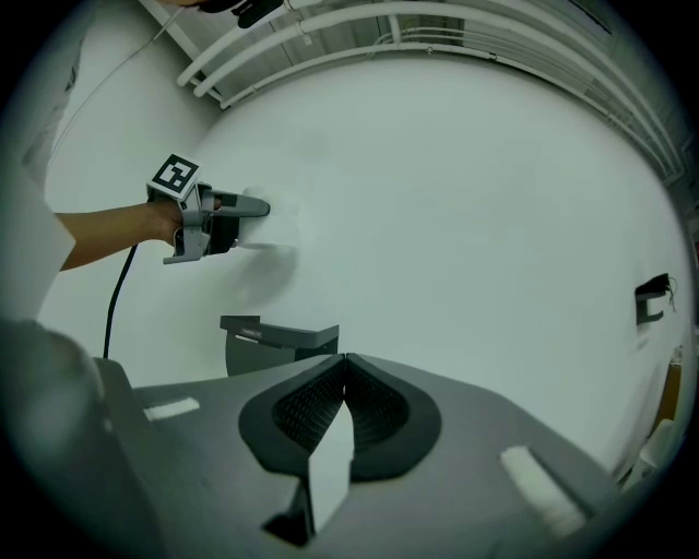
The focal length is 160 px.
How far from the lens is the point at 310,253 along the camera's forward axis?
34.9 cm

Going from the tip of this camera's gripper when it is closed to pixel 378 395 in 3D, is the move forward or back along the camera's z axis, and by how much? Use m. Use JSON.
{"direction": "back", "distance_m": 0.036}

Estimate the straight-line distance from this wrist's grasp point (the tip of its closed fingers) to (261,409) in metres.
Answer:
0.065

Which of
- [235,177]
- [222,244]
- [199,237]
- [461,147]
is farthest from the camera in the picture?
[235,177]

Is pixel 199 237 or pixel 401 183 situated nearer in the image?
pixel 199 237

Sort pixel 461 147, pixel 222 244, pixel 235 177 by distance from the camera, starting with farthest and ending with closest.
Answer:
pixel 235 177 → pixel 461 147 → pixel 222 244

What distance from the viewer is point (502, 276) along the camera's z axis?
0.258 meters

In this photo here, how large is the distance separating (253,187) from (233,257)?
24.2cm

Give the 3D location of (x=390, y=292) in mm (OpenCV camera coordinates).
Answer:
(77, 30, 302)

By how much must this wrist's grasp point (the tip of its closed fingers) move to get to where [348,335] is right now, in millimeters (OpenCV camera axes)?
(6, 63, 202)

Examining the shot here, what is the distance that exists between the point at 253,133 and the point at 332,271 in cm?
81.8

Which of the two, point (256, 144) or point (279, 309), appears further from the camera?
point (256, 144)

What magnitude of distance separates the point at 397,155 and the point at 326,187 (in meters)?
0.198

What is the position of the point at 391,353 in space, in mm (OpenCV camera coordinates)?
(79, 145, 288)

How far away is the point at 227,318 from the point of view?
251mm

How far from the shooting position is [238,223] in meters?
0.265

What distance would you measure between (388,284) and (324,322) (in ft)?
0.478

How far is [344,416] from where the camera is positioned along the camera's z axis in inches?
11.00

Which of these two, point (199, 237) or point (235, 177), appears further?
point (235, 177)

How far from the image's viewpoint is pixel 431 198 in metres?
0.310

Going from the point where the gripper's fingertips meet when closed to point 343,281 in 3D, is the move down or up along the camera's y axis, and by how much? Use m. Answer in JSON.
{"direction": "up", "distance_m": 0.043}

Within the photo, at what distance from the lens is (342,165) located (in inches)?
15.06

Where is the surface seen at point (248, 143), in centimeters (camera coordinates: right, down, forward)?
(-44.9, -59.1, 54.7)

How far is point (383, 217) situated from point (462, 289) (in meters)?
0.210

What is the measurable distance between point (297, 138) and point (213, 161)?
518mm

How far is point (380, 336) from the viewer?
0.297 metres

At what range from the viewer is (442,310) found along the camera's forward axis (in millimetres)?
274
